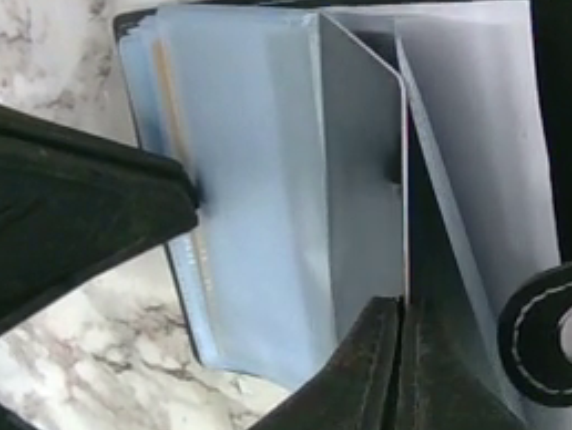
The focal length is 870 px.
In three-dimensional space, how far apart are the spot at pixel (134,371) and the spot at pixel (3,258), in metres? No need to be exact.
~0.13 metres
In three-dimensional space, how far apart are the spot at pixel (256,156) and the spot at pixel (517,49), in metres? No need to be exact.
~0.08 metres
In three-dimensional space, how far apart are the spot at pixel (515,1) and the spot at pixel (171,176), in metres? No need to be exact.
~0.11 metres
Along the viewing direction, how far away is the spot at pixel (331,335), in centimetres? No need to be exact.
The depth is 19 centimetres.
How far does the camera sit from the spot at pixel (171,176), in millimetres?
It's roughly 220 millimetres from the lens.
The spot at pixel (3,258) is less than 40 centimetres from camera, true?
Yes
